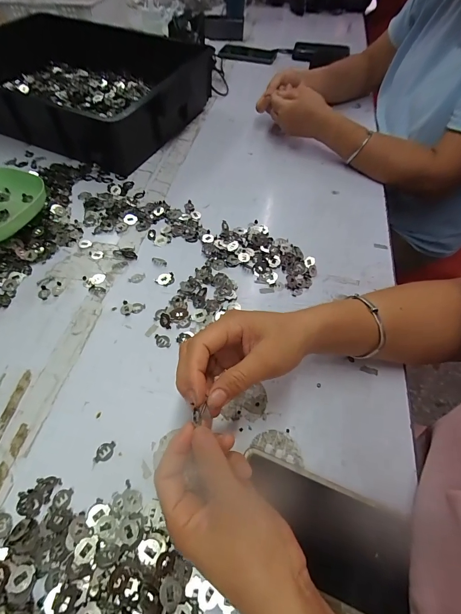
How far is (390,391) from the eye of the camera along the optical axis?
34.5 cm

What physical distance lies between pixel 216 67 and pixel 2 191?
66.5 cm

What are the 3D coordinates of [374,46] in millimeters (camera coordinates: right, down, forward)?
(331, -604, 744)

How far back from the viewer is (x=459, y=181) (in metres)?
0.547

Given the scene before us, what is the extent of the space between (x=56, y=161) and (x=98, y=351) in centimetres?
42.5

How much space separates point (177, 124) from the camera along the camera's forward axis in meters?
0.631

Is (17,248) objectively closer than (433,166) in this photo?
Yes

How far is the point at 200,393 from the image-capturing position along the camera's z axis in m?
0.236

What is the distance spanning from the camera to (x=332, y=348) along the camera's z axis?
317mm

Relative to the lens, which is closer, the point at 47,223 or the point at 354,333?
the point at 354,333

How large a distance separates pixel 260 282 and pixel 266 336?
177mm

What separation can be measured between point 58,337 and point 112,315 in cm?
6.9

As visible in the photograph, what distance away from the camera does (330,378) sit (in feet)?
1.158

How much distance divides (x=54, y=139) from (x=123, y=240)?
0.897 feet

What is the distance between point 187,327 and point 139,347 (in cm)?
6.4

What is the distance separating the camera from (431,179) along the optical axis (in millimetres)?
543

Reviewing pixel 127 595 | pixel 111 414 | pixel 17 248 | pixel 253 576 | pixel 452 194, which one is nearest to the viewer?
pixel 253 576

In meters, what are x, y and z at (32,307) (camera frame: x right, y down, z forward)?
(-0.262, 0.001, 0.388)

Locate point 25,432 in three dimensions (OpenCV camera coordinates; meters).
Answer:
(-0.212, 0.130, 0.301)

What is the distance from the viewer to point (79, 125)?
1.741 ft

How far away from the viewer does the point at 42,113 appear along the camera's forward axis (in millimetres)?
515

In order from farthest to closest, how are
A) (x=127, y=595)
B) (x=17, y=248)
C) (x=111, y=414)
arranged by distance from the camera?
(x=17, y=248) → (x=111, y=414) → (x=127, y=595)

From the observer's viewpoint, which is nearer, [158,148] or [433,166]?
[433,166]
